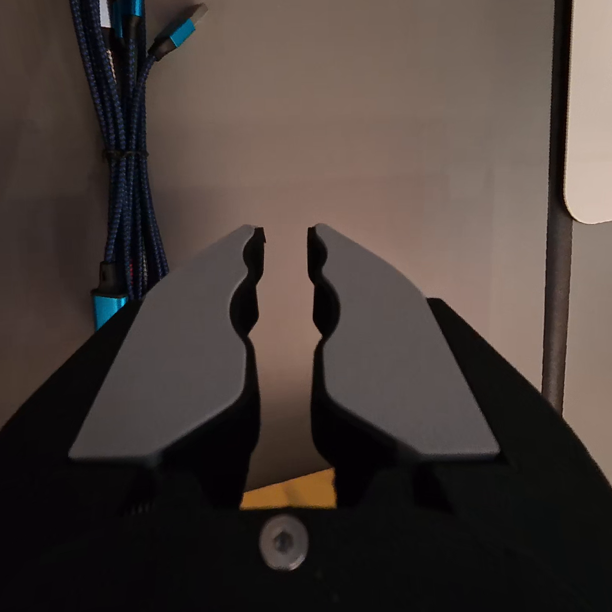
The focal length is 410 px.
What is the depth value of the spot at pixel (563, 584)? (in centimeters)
approx. 5.6 centimeters
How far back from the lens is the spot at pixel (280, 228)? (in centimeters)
approx. 23.0 centimeters
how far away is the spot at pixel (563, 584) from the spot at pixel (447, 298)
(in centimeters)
approx. 24.0 centimeters
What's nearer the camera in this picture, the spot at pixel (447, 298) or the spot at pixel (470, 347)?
the spot at pixel (470, 347)
